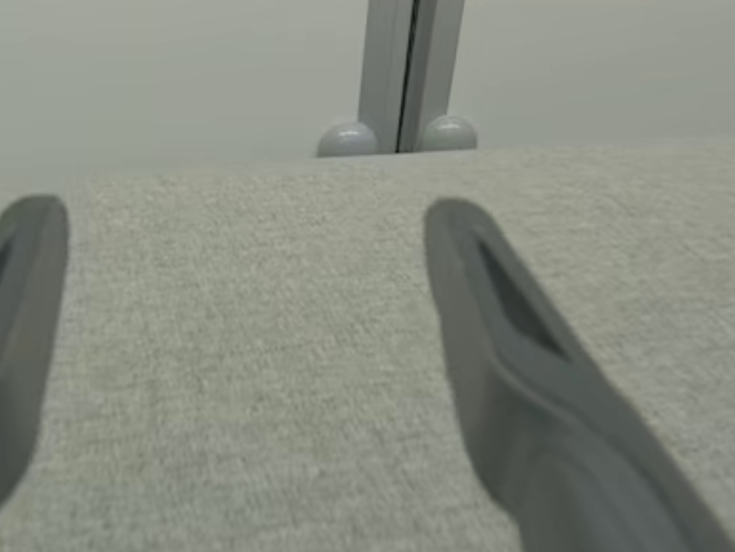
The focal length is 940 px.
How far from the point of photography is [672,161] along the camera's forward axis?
0.318m

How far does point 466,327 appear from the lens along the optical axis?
89 mm

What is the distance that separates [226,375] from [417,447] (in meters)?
0.042

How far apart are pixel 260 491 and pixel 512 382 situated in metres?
0.098

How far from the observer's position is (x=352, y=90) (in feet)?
2.008

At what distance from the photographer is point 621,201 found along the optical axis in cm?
28.4

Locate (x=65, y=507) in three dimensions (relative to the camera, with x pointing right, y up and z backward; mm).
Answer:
(-52, -39, -162)

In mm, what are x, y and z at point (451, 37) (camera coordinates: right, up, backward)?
(56, 159, -614)

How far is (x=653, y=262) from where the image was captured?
24.9cm

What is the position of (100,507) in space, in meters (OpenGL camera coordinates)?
(-0.046, -0.039, -0.163)

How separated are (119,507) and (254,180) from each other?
14.3 cm

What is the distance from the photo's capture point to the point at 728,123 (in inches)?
27.98

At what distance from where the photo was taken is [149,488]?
6.61 inches

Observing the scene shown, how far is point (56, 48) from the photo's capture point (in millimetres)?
539

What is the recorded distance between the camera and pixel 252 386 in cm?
19.4
